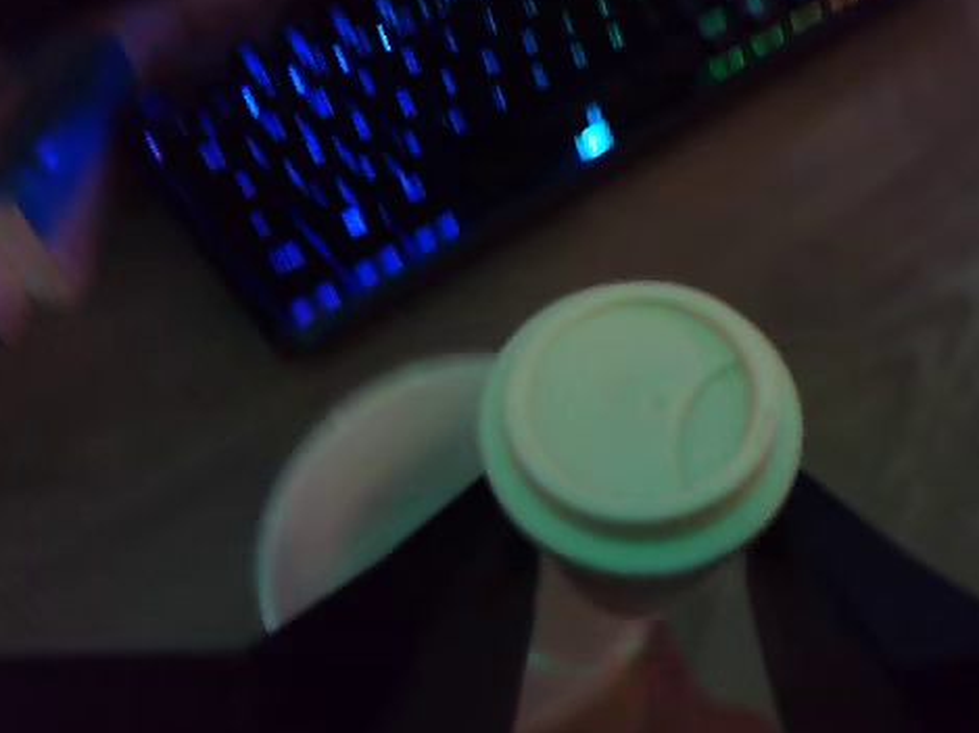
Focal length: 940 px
Q: What depth would a depth sensor at the camera report for the cup at 641,410?
A: about 9.1 centimetres
Q: How wide does the cup at 641,410 measure?
A: about 3.1 centimetres
